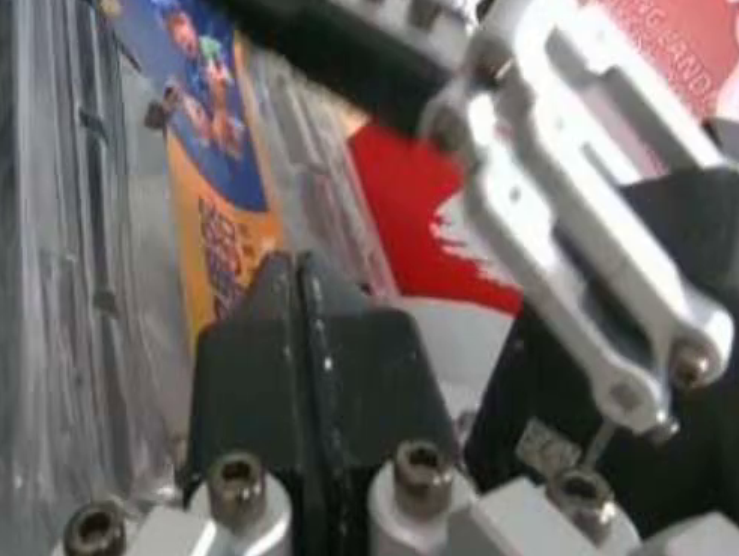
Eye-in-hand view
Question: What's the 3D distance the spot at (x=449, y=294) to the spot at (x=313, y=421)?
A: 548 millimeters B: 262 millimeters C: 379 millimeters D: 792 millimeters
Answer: B

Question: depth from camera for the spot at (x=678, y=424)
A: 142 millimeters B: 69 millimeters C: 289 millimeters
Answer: A

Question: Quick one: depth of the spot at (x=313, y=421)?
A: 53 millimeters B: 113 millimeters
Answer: B

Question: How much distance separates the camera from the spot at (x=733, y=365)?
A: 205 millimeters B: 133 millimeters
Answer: B

